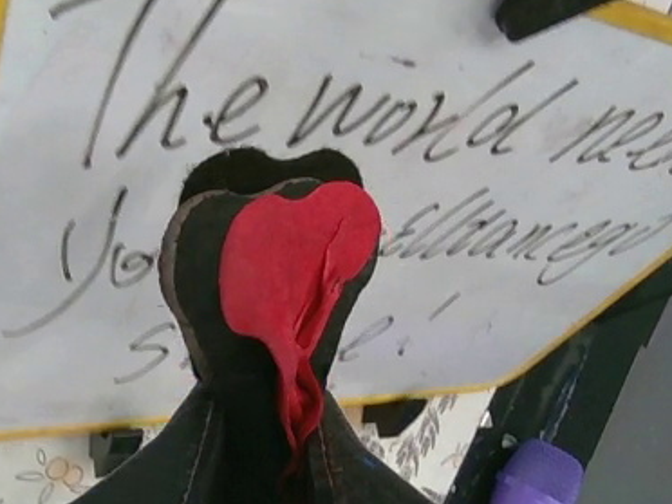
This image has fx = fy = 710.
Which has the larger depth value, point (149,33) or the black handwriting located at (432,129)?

The black handwriting located at (432,129) is farther.

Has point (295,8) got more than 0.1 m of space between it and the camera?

yes

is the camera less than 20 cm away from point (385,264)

no

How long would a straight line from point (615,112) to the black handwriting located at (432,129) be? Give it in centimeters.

Roughly 6.4 cm.

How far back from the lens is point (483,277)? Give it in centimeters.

Roughly 28.6 cm from the viewpoint.

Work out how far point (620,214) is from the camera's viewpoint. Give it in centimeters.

28.1 cm.

